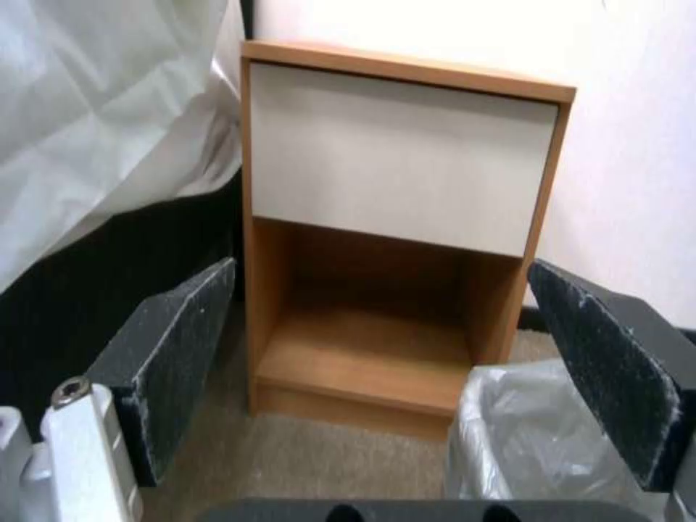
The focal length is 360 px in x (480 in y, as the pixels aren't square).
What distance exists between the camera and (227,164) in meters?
0.52

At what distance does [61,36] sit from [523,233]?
0.46 meters

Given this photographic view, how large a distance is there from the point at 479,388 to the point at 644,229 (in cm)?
73.6

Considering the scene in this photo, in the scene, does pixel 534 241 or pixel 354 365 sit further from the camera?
pixel 354 365

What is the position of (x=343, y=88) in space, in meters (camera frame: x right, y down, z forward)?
(-0.005, -0.148, 0.409)

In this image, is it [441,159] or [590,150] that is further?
[590,150]

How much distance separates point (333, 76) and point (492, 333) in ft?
1.21

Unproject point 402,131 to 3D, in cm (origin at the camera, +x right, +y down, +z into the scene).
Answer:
(6.5, -11.4, 41.8)

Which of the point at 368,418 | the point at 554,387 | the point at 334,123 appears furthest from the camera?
the point at 368,418

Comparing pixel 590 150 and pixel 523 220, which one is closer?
pixel 523 220

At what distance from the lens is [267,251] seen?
0.56 meters

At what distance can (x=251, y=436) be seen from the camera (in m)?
0.56

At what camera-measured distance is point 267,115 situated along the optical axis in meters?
0.43

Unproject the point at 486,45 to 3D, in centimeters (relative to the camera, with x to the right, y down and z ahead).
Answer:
(26.4, -30.7, 67.2)

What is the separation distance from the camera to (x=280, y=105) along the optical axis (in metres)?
0.42

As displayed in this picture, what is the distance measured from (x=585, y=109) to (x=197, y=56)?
0.72 m

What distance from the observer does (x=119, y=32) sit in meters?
0.23

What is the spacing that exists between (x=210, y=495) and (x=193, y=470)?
1.67 inches

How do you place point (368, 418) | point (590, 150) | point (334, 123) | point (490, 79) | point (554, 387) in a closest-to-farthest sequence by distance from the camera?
point (554, 387)
point (490, 79)
point (334, 123)
point (368, 418)
point (590, 150)

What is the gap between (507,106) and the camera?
39.8cm

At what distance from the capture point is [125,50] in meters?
0.24

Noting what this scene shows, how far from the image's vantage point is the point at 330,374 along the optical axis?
584 millimetres
